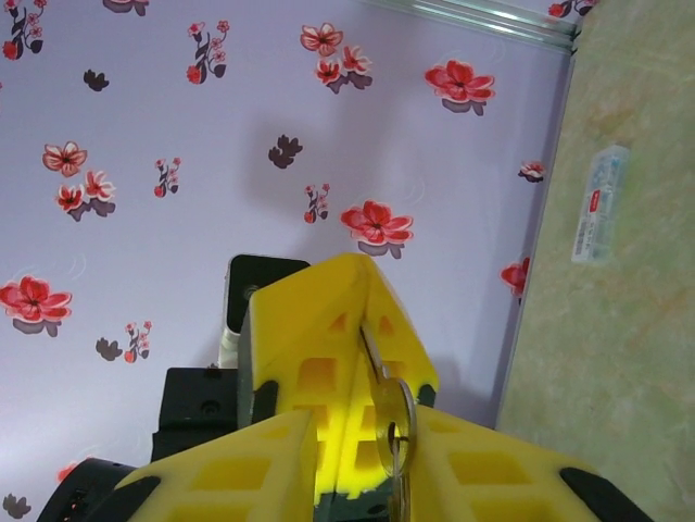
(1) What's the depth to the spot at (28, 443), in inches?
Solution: 25.4 inches
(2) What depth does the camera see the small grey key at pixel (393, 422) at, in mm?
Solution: 88 millimetres
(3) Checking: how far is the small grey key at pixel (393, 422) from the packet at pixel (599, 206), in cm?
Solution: 43.5 centimetres
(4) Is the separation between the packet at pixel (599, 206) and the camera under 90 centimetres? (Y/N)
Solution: Y
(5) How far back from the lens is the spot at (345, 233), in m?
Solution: 0.686 metres
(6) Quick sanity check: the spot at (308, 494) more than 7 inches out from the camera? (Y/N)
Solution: N
